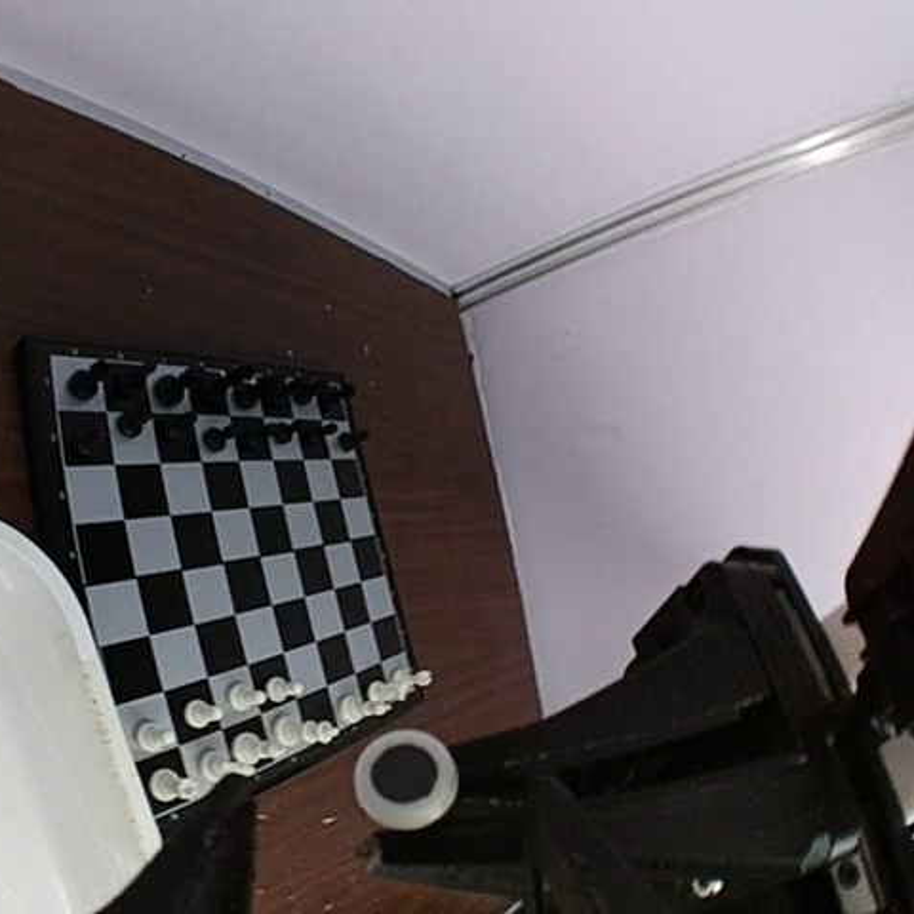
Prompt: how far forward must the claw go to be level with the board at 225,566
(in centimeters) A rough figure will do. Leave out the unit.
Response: 26

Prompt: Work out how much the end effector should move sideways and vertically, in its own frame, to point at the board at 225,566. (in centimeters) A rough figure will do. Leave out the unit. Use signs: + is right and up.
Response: [-10, -12]

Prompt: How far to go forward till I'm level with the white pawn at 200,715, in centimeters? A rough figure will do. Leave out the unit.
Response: 18

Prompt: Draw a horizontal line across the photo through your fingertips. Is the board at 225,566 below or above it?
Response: above

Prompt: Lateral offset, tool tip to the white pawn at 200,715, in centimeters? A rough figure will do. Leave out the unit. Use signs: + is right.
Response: -10

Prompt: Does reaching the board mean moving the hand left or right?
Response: left

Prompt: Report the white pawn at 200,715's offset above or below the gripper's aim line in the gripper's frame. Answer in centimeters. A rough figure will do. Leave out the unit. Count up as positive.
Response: -17

